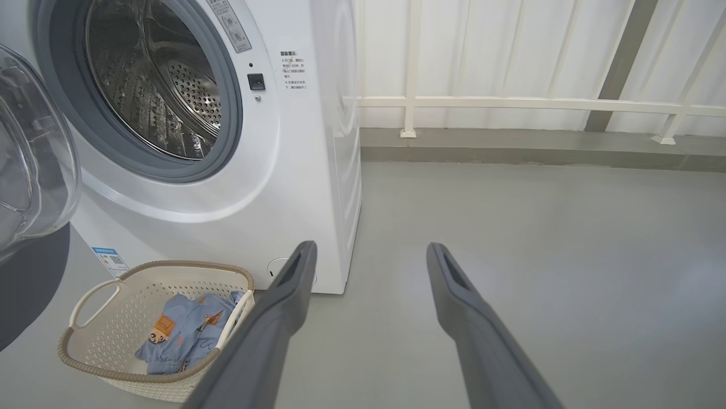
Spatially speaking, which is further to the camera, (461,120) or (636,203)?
(461,120)

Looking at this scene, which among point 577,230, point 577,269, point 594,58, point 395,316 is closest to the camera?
point 395,316

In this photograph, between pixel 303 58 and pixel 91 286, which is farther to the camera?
pixel 91 286

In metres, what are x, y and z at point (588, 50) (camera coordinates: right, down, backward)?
(0.863, -0.576, -1.043)

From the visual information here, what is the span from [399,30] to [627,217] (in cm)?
99.1

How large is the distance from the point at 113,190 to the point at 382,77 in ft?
3.247

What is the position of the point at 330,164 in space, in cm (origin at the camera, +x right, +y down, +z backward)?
(-4.9, -6.0, -44.9)

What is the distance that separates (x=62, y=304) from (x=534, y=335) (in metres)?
1.037

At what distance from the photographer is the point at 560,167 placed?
110.8cm

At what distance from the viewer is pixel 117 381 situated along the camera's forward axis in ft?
1.244

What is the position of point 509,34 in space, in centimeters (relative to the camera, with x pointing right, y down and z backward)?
(55.6, -63.3, -105.3)

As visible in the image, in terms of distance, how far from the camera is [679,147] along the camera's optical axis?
1077mm

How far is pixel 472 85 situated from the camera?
1.167 m

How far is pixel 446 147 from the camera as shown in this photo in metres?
1.141

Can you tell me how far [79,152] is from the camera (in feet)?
1.544

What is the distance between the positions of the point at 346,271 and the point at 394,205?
0.356m

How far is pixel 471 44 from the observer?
1088 mm

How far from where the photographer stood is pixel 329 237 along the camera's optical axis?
0.512 meters

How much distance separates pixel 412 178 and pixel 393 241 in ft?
1.213

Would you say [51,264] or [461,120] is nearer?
[51,264]

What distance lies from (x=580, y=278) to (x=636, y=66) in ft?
3.198

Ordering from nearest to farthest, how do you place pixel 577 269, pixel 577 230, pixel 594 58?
pixel 577 269
pixel 577 230
pixel 594 58

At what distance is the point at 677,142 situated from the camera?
1.117 metres
